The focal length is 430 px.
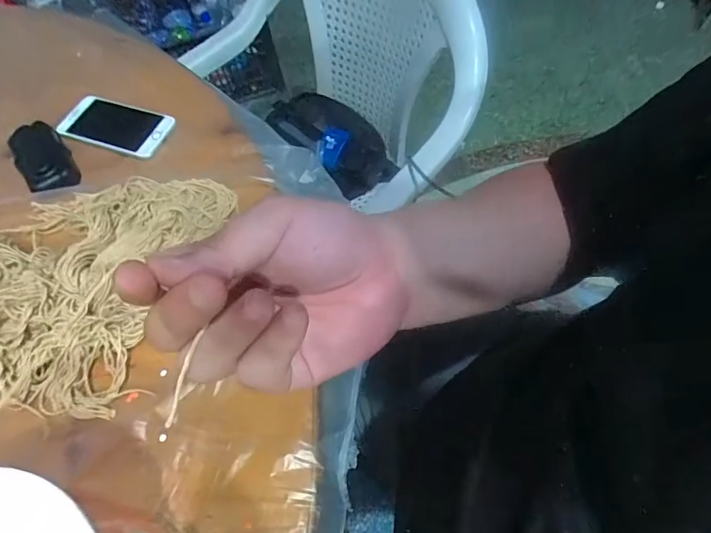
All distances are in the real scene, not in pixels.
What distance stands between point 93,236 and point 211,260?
282mm

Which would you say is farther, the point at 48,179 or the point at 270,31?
the point at 270,31

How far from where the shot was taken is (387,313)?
231 mm

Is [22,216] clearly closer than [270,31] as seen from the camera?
Yes

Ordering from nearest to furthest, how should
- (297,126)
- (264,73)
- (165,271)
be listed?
1. (165,271)
2. (297,126)
3. (264,73)

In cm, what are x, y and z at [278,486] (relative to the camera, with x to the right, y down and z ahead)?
(-5.7, 16.2, 32.0)

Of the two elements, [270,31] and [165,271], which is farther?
[270,31]

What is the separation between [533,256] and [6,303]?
426 millimetres

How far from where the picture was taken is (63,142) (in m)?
0.49

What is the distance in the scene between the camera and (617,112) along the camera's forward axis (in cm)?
175.8

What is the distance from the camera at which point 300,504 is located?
0.31m

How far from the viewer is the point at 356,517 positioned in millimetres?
962

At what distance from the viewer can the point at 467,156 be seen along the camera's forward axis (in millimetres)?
1420

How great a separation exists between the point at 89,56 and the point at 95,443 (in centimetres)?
47.5

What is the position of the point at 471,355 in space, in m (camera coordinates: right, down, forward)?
(0.132, 0.101, 0.494)

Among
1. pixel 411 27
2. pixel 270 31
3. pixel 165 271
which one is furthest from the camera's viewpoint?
pixel 270 31

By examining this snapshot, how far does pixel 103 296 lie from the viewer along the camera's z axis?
378 mm

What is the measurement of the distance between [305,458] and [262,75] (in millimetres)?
1413

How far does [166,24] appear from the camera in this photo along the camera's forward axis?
1366 millimetres

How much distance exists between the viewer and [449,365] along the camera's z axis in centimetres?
49.7

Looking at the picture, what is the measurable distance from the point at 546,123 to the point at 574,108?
0.569ft

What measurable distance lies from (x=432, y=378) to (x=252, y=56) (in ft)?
4.18

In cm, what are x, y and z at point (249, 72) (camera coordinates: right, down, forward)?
(-35.6, -65.3, 145.8)
